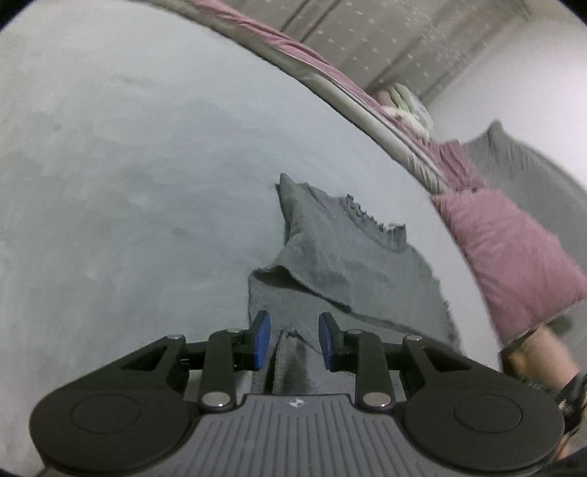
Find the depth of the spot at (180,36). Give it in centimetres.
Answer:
47.5 centimetres
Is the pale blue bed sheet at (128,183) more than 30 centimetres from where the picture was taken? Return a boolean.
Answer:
False
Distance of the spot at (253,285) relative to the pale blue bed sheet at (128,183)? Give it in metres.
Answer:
0.127 metres
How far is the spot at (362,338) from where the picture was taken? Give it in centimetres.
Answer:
9.9 centimetres
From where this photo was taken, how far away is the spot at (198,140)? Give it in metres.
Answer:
0.265 metres
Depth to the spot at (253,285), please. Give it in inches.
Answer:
7.9 inches
